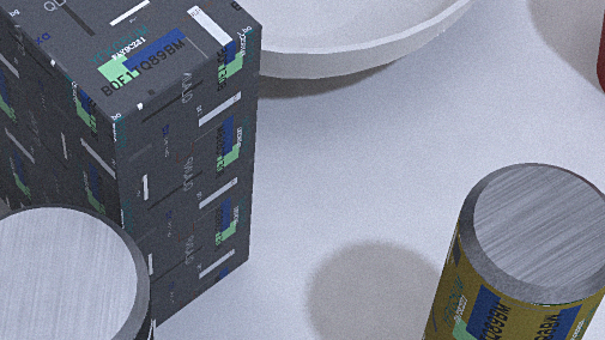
Camera distance of the spot at 267,71? (Unit: cm) Approximately 59.9 cm.
Tell me: the box near 70,70 or the spot at 367,329, which is nearer the camera? It looks like the box near 70,70 is nearer.
Any idea how far the box near 70,70 is from the can near 513,304? (Unit: cm) Estimated: 15.9 cm.
If I'm looking through this camera, how far away is the spot at 177,58? (Unit: cm) 45.8 cm.
The spot at 443,110 closer than the can near 513,304? no
farther from camera: the spot at 417,319 or the spot at 227,86? The spot at 417,319 is further away.
